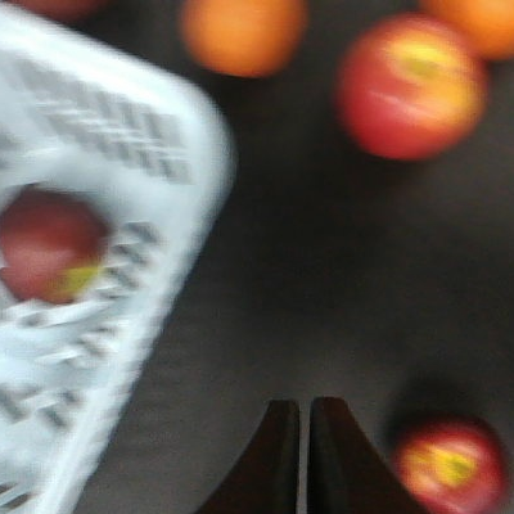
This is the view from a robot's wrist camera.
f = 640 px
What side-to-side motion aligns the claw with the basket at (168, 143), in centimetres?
7.4 cm left.
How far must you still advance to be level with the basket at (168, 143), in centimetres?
26.9 cm.
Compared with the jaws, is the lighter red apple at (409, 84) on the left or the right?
Right.
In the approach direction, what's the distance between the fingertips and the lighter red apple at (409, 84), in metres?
0.290 m.
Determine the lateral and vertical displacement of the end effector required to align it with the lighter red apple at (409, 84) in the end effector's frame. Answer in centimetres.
6.5 cm right / 4.7 cm up.
